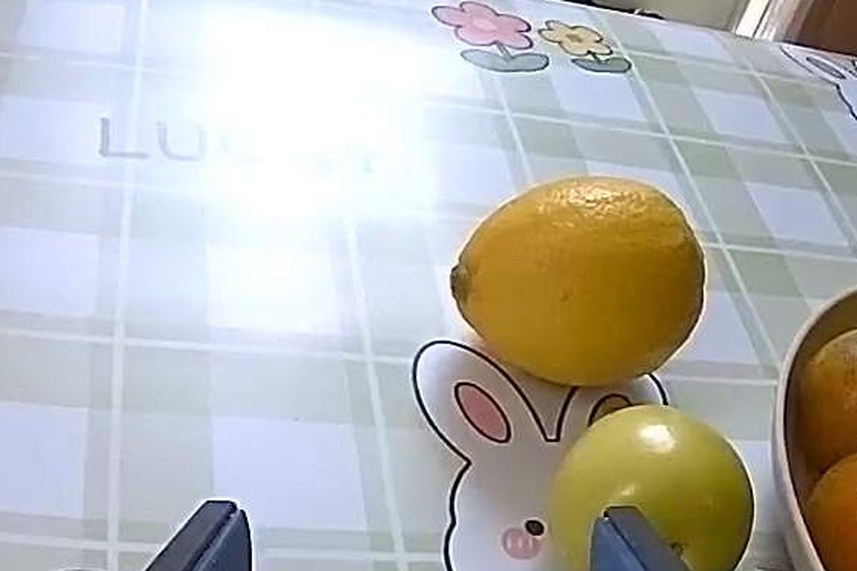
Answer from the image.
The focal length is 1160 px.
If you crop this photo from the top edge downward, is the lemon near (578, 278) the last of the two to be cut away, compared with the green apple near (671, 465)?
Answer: no
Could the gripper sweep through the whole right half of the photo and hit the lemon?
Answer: yes
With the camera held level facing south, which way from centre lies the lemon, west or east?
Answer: west
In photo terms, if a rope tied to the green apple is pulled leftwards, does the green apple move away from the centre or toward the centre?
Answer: toward the centre
